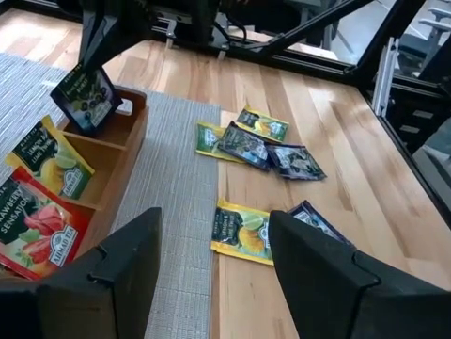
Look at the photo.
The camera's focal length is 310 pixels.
[request] I need the distance between the fingertips and the dark sachet at pixel <85, 94>. In centimeters, please.
[reply] 25.2
